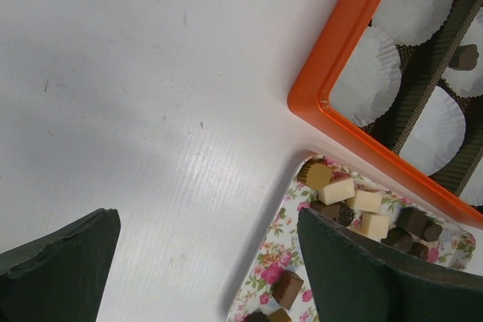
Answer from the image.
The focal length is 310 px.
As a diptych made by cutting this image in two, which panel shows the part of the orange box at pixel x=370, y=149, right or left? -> right
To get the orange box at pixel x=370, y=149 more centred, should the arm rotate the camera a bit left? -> no
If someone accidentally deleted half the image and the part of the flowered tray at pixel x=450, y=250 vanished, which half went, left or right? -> right
